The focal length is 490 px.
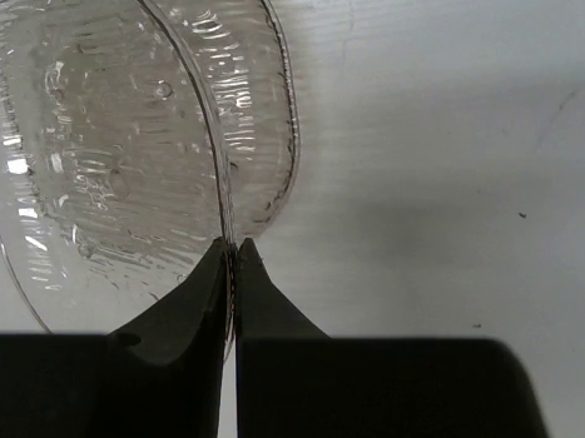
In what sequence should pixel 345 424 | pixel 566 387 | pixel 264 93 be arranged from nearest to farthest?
pixel 345 424 → pixel 264 93 → pixel 566 387

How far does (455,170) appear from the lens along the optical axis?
21.4 centimetres

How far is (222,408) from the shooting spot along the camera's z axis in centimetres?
5.0

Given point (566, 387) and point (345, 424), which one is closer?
point (345, 424)

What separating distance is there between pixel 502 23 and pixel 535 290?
0.115 m

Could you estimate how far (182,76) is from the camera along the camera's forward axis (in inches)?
7.63

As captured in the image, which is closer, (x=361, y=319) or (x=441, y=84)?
(x=441, y=84)

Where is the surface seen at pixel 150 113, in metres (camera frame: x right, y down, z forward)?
(-0.059, -0.044, 0.199)

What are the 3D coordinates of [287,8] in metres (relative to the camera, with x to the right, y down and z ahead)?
(-0.002, -0.089, 0.204)

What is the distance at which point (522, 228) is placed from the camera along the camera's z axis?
0.216 metres

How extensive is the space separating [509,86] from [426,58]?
0.112 feet

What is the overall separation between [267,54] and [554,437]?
226 millimetres

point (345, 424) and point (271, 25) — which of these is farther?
point (271, 25)

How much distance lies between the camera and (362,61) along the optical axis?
0.206 meters

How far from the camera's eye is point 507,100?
199 millimetres

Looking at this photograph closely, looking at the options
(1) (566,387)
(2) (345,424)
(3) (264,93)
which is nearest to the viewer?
(2) (345,424)

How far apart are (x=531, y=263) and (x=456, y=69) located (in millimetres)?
91

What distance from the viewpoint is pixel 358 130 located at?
0.709 ft

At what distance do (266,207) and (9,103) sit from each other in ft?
0.415

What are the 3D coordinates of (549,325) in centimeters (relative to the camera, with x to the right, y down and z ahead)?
(11.5, 4.8, 22.9)

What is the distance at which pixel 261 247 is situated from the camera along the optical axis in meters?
0.247

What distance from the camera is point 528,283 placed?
0.737 ft
